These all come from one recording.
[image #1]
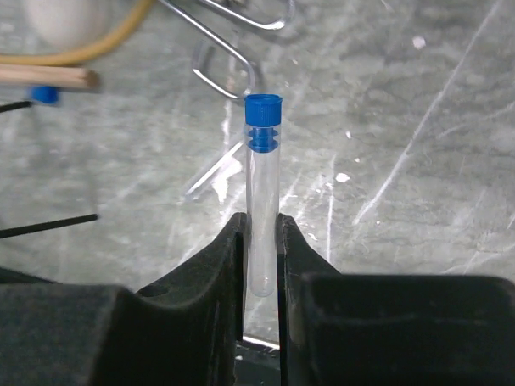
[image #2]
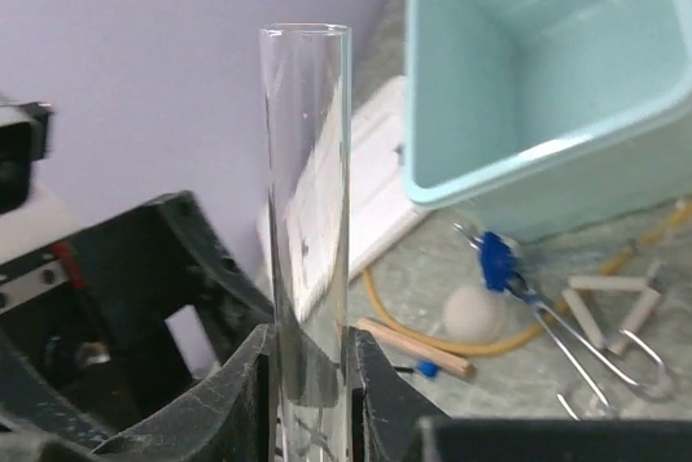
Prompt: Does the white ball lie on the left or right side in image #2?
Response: Right.

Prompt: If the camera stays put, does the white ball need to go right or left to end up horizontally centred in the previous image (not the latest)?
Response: Right.

